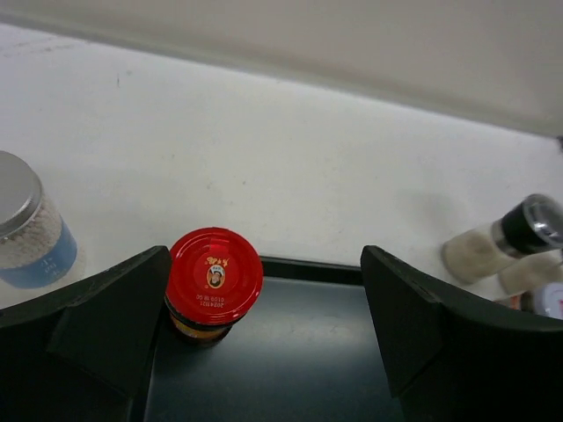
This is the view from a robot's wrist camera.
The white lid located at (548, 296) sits thirty-six centimetres from the gripper's fingertips.
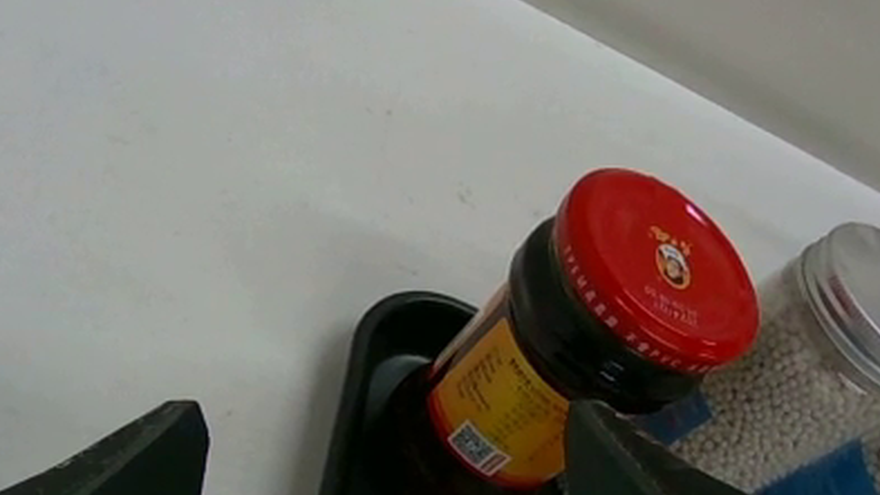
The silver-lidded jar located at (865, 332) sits seventeen centimetres from the gripper's fingertips.
